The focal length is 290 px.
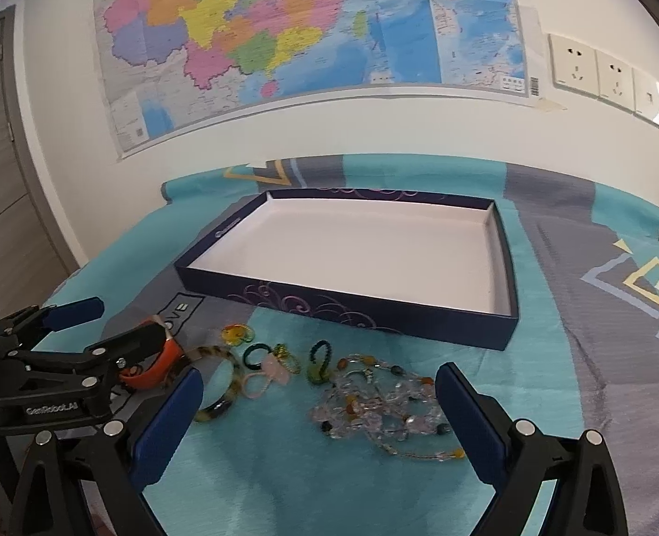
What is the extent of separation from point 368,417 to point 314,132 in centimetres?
43.4

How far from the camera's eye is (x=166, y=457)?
0.205 feet

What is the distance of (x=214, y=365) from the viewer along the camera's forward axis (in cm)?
19.1

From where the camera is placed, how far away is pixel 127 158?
0.60m

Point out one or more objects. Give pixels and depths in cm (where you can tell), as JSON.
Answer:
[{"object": "yellow pendant", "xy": [235, 333], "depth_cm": 20.5}, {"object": "pink charm", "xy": [264, 377], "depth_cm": 17.8}, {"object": "map", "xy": [292, 36]}]

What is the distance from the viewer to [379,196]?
0.34 meters

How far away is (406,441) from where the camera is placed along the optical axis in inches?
5.09

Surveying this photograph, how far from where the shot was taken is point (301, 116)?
431 mm

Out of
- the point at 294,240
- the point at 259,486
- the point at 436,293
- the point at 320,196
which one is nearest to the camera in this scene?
the point at 259,486

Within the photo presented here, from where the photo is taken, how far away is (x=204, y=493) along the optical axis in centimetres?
11.1

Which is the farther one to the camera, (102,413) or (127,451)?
(102,413)

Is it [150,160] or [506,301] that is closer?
[506,301]

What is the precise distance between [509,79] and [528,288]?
0.32m

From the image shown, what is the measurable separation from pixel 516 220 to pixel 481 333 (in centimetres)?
20.8

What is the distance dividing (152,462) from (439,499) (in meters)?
0.13

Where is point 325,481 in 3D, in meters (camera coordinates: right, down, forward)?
(-0.001, 0.108, 0.117)

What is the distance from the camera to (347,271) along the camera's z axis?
0.26 metres

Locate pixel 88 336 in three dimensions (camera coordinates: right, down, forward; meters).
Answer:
(-0.270, 0.071, 0.230)
